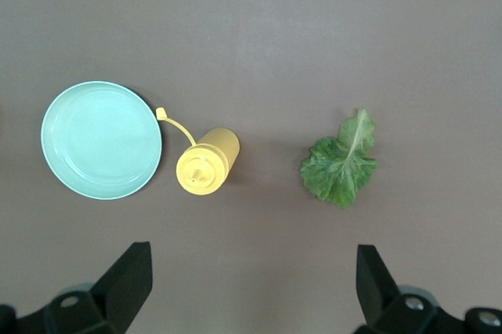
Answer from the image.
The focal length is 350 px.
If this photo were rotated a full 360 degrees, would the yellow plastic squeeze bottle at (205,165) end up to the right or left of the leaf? left
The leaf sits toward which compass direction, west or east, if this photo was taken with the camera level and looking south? west
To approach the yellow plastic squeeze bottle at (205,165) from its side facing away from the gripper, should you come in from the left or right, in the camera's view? left
